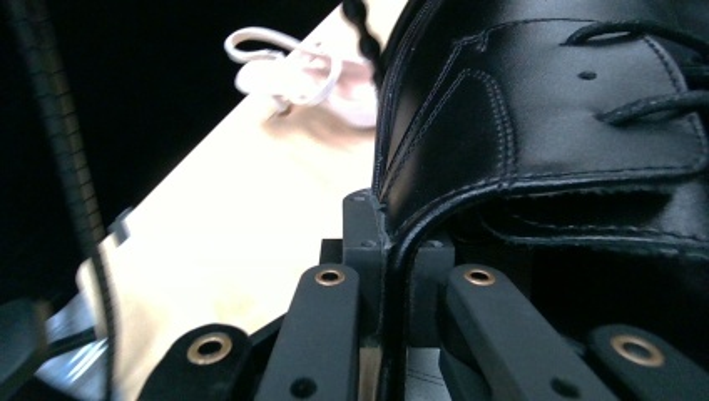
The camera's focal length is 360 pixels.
Q: The surface at (255, 164) and the surface at (203, 92): which of them is farther from the lens?
A: I'd go with the surface at (203, 92).
Q: Give an estimate of the distance between the surface at (310, 86) and the surface at (288, 76). Round it.
A: approx 0.03 m
Q: More than 0.6 m between the camera and the surface at (258, 67)?
A: no
Q: i need the depth for the surface at (300, 89)
Round it.
A: It's 0.38 m away.
Q: How far from the surface at (300, 89) is the surface at (255, 164)? Round it.
A: approx 0.11 m
